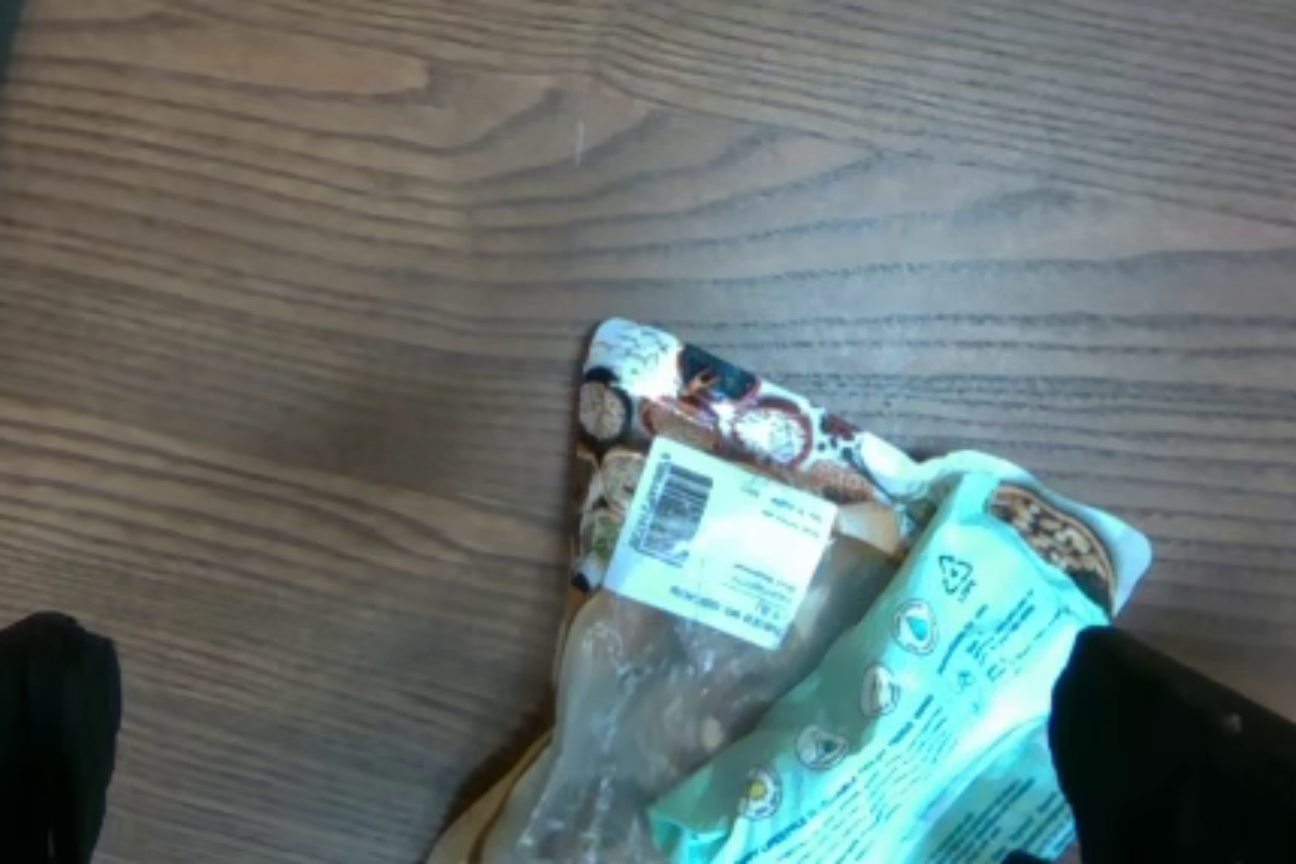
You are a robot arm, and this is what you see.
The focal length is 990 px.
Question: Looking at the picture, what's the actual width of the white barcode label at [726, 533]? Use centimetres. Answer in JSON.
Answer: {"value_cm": 4.8}

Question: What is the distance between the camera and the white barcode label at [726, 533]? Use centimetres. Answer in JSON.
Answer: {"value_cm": 24.0}

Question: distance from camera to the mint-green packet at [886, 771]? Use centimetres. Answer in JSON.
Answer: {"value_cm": 21.9}

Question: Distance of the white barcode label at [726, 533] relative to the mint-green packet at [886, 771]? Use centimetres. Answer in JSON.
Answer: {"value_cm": 6.3}

